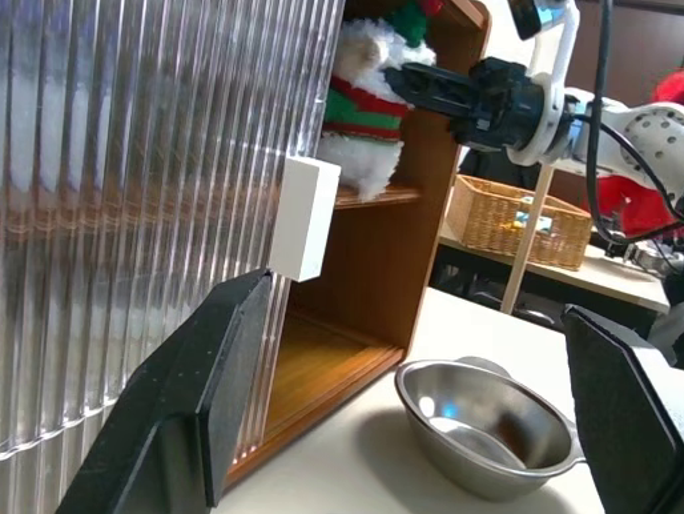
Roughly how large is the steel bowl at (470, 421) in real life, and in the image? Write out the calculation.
Real size ≈ 13.4 cm
Opposite edges: (398, 373), (553, 476)
Size in pixels = √((553 - 398)² + (476 - 373)²) = 186 px
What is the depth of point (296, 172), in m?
0.258
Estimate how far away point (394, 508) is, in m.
0.337
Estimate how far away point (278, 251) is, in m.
0.269
